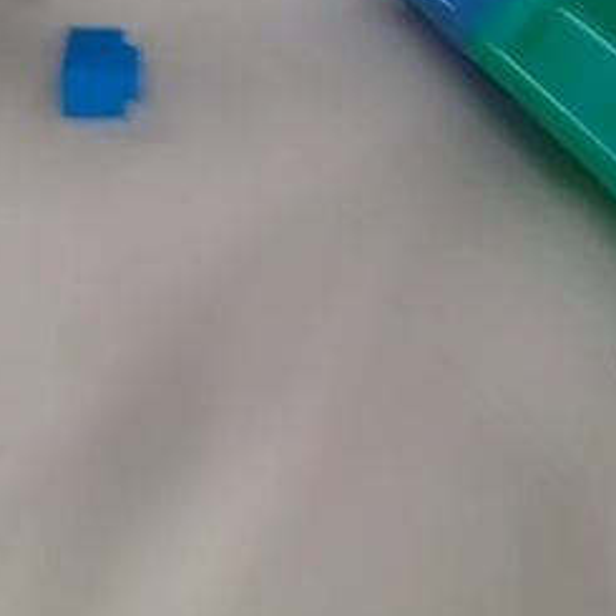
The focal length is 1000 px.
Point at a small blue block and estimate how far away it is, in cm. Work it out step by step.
Pixel: (101, 66)
Endpoints: (61, 72), (139, 72)
Size in pixels = 139 - 61 = 78 px
True size ≈ 2.3 cm
Depth = focal length * true size / size in pixels = 1000 * 2.3 / 78 = 29.5 cm
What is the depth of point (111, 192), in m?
0.272
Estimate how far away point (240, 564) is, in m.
0.185
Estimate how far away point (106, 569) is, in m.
0.183
